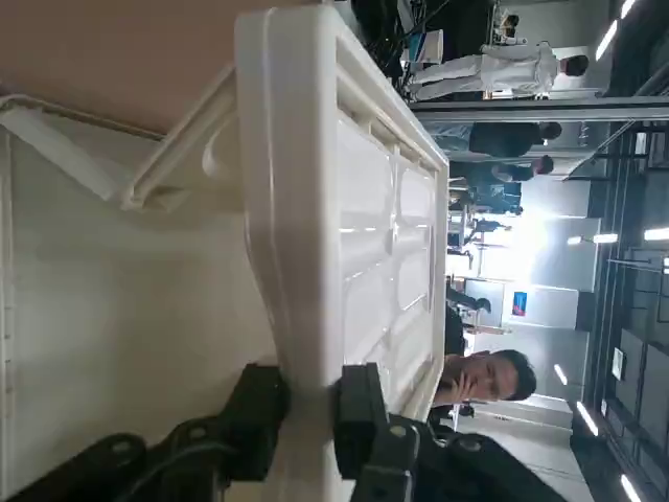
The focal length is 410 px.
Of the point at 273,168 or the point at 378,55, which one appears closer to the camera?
the point at 273,168

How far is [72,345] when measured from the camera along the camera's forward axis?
0.260 metres

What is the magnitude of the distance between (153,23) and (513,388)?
1.399 meters

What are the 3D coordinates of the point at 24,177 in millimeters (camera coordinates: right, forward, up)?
(-181, 232, 45)

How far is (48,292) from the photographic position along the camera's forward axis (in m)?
0.246

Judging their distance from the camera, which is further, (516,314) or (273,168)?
(516,314)

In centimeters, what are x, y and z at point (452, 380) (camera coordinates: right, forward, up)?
(38.6, 136.2, -42.2)

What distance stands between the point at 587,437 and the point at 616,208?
3.434m

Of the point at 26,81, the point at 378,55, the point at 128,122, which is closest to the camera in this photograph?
the point at 26,81

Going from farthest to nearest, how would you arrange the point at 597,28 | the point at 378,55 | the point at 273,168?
1. the point at 597,28
2. the point at 378,55
3. the point at 273,168

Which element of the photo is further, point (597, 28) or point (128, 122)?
point (597, 28)

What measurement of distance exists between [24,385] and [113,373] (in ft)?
0.195

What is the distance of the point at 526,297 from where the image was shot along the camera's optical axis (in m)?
6.229

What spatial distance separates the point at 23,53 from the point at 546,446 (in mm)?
7409

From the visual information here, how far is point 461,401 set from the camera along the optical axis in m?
1.348

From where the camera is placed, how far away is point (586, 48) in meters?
5.571

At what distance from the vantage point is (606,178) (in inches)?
232.51

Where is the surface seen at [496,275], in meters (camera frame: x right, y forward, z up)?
(2.484, 6.335, -0.317)

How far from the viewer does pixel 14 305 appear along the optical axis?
0.752ft

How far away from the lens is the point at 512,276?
6275mm

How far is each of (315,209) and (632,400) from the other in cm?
699.5

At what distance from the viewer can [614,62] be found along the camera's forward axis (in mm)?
5512

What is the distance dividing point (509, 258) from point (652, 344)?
2.098 m
